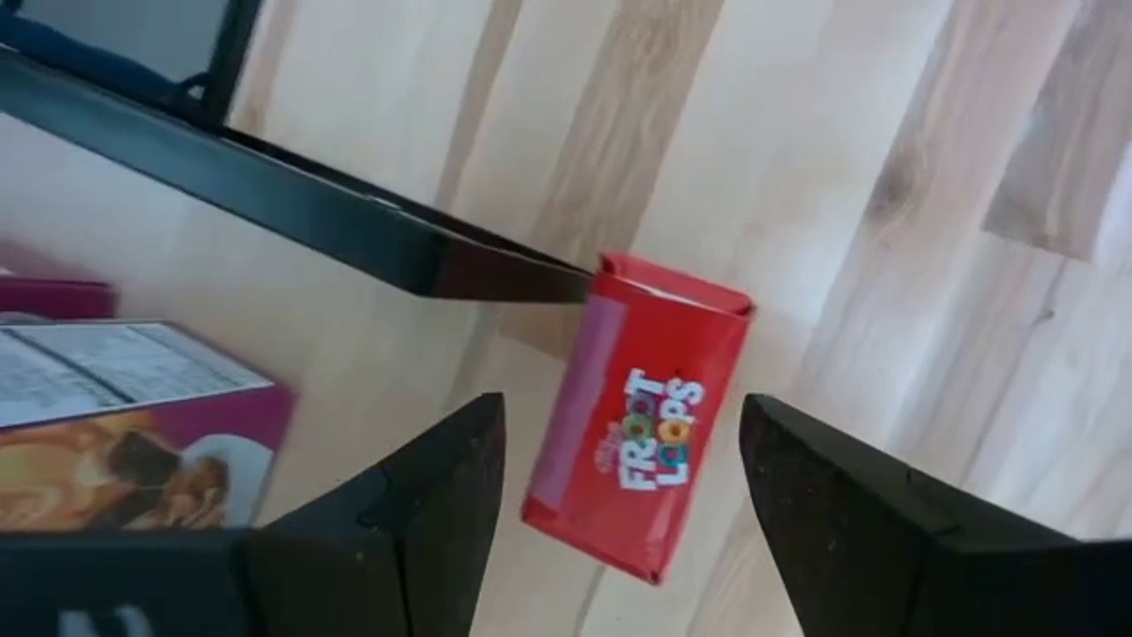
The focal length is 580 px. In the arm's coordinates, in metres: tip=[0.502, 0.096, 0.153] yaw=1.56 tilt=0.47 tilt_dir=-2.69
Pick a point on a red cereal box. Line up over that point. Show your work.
Red cereal box: at (641, 425)
Where the gripper would land: (642, 405)
Gap right in the image: about 0.000 m
Gap up in the image: about -0.004 m
Image right, in the arm's axes = (cos(yaw), sin(yaw)) = (cos(1.56), sin(1.56)) = (0.011, 1.000)
Image up, in the arm's axes = (-sin(yaw), cos(yaw)) = (-1.000, 0.011)
Move = gap right * image right + gap up * image up = 0.000 * (0.011, 1.000) + (-0.004) * (-1.000, 0.011) = (0.004, 0.000) m
Target = tip + move = (0.502, 0.096) + (0.004, 0.000) = (0.506, 0.096) m
Length of the move = sqrt(0.004^2 + 0.000^2) = 0.004 m
Lined up before the move (within 0.02 m)? 0.004 < 0.02, so yes
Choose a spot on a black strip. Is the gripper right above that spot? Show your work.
Black strip: at (266, 195)
Where the gripper would land: (642, 405)
Gap right in the image: about -0.061 m
Gap up in the image: about 0.040 m
Image right, in the arm's axes = (cos(yaw), sin(yaw)) = (cos(1.56), sin(1.56)) = (0.011, 1.000)
Image up, in the arm's axes = (-sin(yaw), cos(yaw)) = (-1.000, 0.011)
Move = gap right * image right + gap up * image up = -0.061 * (0.011, 1.000) + 0.040 * (-1.000, 0.011) = (-0.041, -0.061) m
Target = tip + move = (0.502, 0.096) + (-0.041, -0.061) = (0.461, 0.035) m
Length of the move = sqrt((-0.041)^2 + (-0.061)^2) = 0.073 m
Lined up (within 0.02 m)? 0.073 >= 0.02, so no
